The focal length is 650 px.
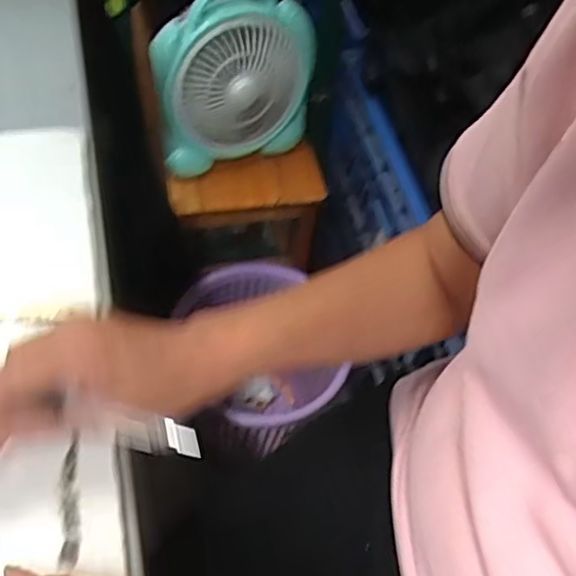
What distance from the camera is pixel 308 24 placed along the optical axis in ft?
3.049

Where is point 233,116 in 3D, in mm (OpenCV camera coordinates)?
(-75, -236, 892)

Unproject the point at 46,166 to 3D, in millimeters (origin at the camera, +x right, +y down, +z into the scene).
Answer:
(-204, -103, 544)

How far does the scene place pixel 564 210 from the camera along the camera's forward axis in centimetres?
27.8

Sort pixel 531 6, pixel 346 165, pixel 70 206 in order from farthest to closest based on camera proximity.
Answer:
1. pixel 346 165
2. pixel 531 6
3. pixel 70 206

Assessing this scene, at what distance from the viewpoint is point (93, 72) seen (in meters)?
1.029

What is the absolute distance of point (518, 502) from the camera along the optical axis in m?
0.317

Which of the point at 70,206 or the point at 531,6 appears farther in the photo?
the point at 531,6

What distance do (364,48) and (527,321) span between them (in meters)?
0.886

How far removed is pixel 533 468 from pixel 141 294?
1.106 m

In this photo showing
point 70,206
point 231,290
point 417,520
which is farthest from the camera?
point 231,290

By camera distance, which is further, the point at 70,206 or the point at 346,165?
the point at 346,165

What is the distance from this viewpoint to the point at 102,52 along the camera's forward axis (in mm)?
988

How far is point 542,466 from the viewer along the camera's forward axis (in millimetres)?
302

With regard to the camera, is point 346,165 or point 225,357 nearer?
point 225,357

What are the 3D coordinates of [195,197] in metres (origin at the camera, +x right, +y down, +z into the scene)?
(-0.132, -0.128, 0.920)

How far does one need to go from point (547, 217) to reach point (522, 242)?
0.72 inches

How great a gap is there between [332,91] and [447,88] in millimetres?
199

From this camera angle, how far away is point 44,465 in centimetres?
36.0

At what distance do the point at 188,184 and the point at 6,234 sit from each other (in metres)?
0.354

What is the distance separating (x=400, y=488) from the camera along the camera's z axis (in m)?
0.434

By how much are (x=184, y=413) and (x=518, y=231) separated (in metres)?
0.196

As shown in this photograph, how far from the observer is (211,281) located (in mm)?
1025
